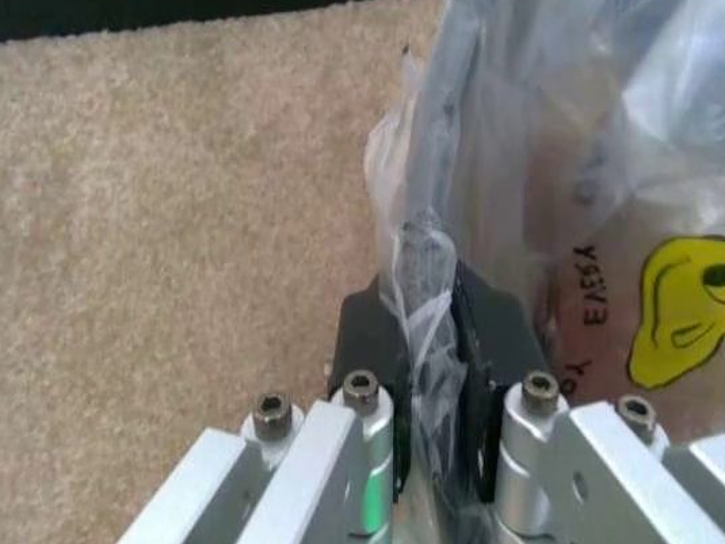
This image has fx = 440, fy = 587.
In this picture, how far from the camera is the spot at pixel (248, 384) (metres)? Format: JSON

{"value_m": 0.332}

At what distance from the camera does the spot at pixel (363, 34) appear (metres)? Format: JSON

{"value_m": 0.455}

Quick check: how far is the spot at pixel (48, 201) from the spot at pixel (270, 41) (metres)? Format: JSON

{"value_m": 0.215}

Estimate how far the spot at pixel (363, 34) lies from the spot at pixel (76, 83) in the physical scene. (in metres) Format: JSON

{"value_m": 0.260}

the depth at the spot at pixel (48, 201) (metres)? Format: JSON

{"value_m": 0.354}

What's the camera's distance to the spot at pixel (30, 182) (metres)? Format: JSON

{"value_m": 0.356}

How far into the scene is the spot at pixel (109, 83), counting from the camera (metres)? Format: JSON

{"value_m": 0.393}

